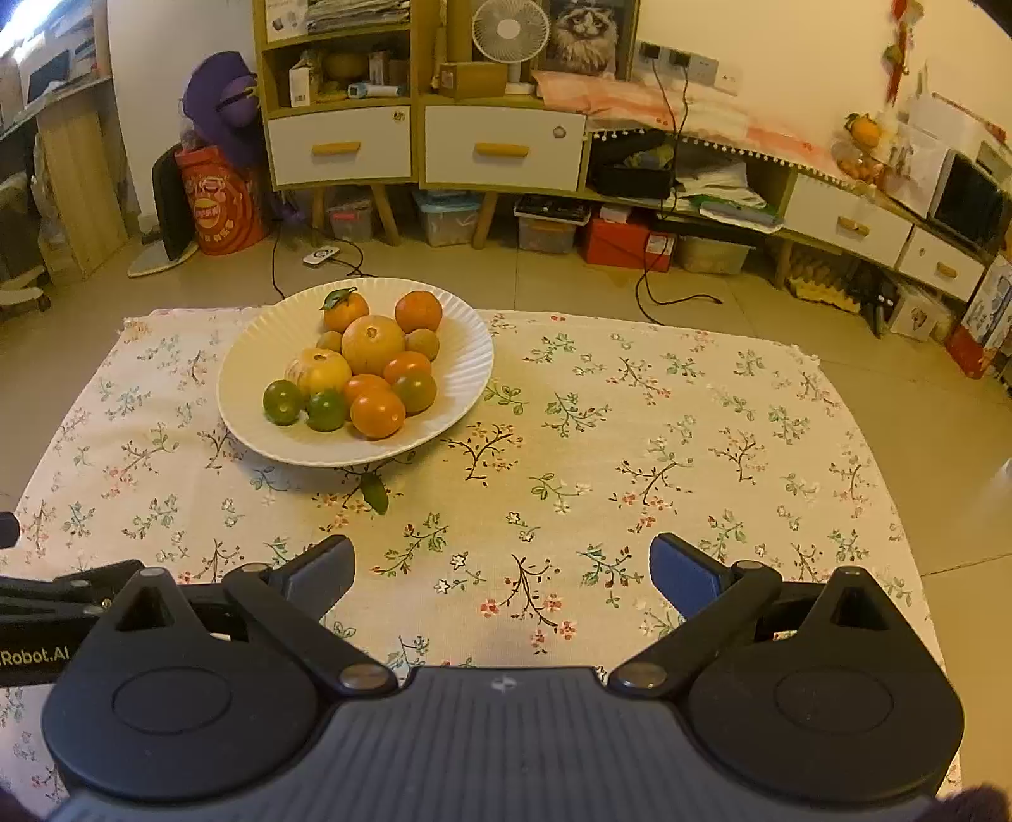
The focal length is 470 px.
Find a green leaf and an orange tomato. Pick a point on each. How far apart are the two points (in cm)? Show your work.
Green leaf: pixel (374, 492), depth ≈ 30.1 cm
Orange tomato: pixel (377, 412), depth ≈ 28.7 cm
Offset in the image plane ≈ 5.2 cm
Depth offset = 30.1 - 28.7 = 1.4 cm
Total distance = √(offset in the image plane² + depth offset²) = √(5.2² + 1.4²) = 5.4 cm
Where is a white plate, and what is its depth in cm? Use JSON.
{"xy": [290, 326], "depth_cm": 36.5}
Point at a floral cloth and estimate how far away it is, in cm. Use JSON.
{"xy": [606, 435], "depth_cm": 34.0}
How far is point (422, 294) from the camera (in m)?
0.358
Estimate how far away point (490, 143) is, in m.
0.917
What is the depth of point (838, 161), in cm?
94.5
